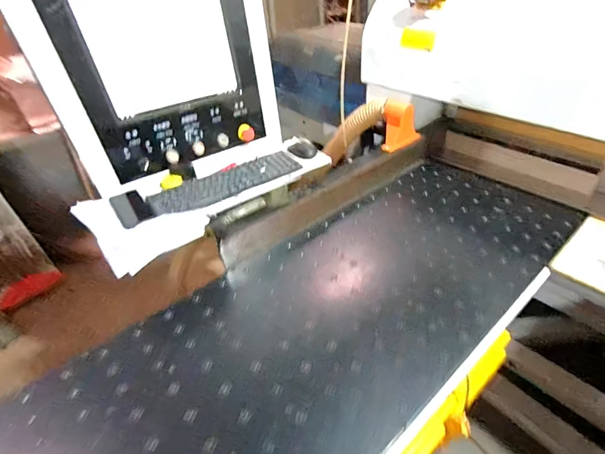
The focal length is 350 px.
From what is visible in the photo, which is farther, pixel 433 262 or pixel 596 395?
pixel 596 395

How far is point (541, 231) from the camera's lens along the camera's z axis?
950 mm

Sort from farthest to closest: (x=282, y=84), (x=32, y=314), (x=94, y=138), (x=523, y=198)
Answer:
(x=32, y=314), (x=282, y=84), (x=523, y=198), (x=94, y=138)

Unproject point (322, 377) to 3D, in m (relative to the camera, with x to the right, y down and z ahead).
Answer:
(0.043, 0.306, 0.687)

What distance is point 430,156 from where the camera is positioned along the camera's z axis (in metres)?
1.366

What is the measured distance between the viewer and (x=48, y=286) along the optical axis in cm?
223.7

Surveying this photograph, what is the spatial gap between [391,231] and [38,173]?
7.113 feet

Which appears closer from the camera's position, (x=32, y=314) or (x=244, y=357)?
(x=244, y=357)

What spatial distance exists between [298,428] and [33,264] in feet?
7.371

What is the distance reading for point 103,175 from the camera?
1000 mm

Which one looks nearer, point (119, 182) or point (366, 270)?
point (366, 270)

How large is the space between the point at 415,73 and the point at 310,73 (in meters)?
0.679

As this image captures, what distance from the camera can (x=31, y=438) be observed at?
66.7 cm

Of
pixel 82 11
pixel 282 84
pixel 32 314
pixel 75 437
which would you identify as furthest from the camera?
pixel 32 314

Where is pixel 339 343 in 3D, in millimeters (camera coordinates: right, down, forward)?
(83, 257, 752)

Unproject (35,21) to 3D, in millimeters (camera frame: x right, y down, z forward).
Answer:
(-548, -423, 810)

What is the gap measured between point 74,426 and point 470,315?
0.835 m

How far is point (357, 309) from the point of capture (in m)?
0.819

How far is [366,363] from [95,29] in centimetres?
95.8

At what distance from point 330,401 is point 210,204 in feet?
1.894

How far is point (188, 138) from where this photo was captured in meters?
1.072

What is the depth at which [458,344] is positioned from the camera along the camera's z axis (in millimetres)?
708

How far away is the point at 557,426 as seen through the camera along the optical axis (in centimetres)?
139.1
